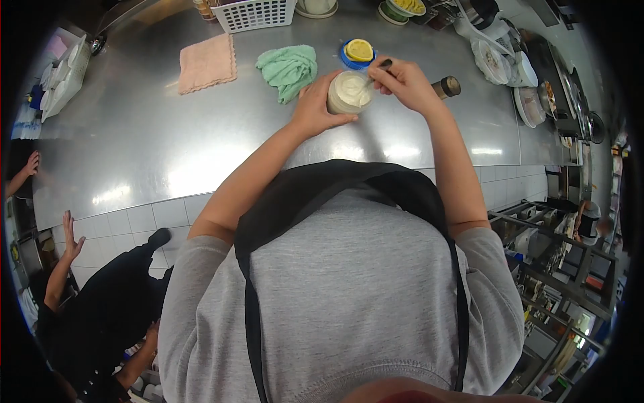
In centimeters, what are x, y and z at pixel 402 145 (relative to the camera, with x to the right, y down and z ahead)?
(17.2, -12.7, 40.5)

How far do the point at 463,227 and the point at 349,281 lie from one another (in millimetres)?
215

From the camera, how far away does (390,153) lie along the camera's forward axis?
0.407m

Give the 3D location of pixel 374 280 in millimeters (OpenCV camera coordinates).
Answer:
(42, 61, 153)

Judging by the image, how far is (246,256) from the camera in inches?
5.78

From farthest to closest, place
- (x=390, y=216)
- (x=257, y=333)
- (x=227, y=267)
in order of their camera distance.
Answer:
(x=390, y=216) → (x=227, y=267) → (x=257, y=333)

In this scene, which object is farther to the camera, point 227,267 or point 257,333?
point 227,267

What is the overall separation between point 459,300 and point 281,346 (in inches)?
5.85

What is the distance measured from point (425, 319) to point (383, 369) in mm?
50

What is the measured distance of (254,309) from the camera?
12.2 cm

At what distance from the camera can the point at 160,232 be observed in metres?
1.114

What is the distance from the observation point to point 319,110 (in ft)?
1.048

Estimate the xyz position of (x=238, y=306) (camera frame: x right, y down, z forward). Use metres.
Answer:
(-0.060, 0.074, 0.128)

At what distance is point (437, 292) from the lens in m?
0.137

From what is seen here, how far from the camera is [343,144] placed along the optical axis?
394 mm

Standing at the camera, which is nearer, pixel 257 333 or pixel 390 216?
pixel 257 333

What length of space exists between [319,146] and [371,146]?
0.109 m

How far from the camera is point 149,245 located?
1.100 meters

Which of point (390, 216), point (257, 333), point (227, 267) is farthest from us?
point (390, 216)

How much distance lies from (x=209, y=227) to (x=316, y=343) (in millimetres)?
193

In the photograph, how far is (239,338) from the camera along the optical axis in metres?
0.115

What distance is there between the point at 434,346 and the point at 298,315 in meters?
0.108
